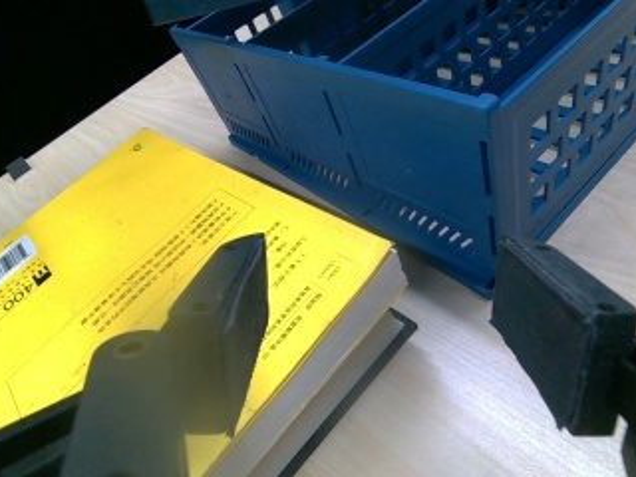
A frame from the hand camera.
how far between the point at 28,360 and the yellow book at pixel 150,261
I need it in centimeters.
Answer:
6.3 cm
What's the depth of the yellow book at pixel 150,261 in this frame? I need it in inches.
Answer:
8.0 in
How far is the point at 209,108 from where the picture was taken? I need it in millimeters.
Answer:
416 mm
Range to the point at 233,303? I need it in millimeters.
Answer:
76 mm
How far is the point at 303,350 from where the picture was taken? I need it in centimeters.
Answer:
13.7 cm
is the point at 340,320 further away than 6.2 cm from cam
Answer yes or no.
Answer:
yes
